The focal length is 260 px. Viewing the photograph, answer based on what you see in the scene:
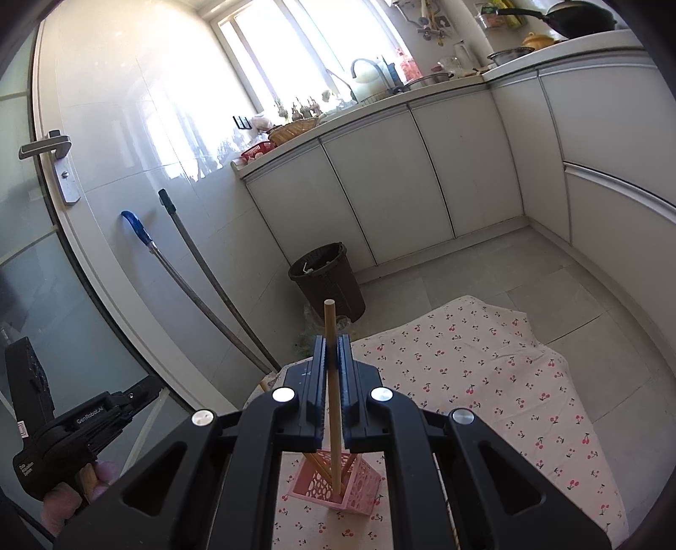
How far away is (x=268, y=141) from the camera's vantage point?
1120 mm

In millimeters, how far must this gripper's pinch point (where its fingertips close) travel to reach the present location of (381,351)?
410

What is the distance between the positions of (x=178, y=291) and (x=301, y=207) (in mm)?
692

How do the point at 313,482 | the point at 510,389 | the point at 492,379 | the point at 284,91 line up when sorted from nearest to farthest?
the point at 313,482
the point at 510,389
the point at 492,379
the point at 284,91

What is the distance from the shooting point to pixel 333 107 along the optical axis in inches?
54.19

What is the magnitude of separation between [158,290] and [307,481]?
55.5 cm

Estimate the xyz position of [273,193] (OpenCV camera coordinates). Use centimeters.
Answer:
(-27.4, -39.2, 112.1)

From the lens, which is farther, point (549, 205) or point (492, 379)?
point (549, 205)

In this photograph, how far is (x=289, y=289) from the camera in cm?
121.1

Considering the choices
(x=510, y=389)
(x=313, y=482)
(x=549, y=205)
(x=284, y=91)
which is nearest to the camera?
(x=313, y=482)

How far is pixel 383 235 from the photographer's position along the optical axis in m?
1.165

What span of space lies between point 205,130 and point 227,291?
28.62 inches

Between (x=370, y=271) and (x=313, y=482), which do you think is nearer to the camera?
(x=313, y=482)

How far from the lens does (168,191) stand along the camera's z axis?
662 millimetres

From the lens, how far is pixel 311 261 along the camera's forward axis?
116.3cm

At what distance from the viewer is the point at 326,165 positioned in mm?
1032

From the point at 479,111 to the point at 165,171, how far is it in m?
1.233

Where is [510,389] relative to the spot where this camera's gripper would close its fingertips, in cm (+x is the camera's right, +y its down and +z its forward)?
(27.2, 13.3, 17.7)

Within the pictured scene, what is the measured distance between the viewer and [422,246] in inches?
46.11

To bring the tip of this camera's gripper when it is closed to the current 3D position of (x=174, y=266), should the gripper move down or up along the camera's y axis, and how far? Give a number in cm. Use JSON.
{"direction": "up", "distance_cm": 7.4}

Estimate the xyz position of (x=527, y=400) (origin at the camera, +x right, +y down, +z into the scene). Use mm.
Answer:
(289, 179, 274)

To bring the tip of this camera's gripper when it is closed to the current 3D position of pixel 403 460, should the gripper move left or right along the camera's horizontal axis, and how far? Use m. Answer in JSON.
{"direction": "right", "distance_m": 0.016}

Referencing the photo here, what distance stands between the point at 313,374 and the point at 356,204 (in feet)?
3.539

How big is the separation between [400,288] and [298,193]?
628 millimetres

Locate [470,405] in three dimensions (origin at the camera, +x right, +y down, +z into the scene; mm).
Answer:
(208, 191, 321)

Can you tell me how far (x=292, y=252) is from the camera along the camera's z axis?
1260mm

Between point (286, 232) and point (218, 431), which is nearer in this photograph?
point (218, 431)
